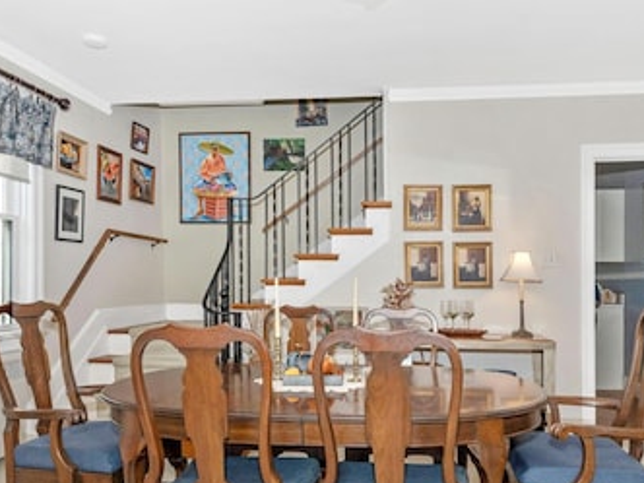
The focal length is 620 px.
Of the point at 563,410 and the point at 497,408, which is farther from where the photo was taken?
the point at 563,410

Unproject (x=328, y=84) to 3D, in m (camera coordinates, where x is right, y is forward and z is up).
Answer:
(0.07, 4.77, 1.15)

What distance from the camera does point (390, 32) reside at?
375 centimetres

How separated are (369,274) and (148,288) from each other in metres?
2.61

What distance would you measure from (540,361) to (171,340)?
328cm

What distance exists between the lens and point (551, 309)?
179 inches

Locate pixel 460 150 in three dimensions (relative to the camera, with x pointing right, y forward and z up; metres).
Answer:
(1.07, 4.76, 0.68)

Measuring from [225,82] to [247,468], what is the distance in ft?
11.1

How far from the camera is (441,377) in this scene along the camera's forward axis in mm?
2494

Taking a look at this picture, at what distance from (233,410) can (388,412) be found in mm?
517

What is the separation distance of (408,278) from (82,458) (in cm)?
297

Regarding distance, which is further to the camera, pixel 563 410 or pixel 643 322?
pixel 563 410

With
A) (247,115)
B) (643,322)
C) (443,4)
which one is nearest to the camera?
(643,322)

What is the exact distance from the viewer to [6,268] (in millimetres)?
4293

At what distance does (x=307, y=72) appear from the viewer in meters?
4.52

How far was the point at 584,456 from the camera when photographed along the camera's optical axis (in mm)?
1923

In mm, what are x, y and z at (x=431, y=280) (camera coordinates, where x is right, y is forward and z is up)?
(853, 4723, -309)

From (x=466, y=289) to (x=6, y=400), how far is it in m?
3.25

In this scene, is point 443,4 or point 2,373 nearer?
point 2,373

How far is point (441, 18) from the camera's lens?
3.54m

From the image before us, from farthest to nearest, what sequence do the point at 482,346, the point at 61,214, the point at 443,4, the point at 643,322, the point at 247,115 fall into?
1. the point at 247,115
2. the point at 61,214
3. the point at 482,346
4. the point at 443,4
5. the point at 643,322

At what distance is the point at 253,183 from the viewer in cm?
678

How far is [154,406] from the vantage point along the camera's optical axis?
1.93 meters
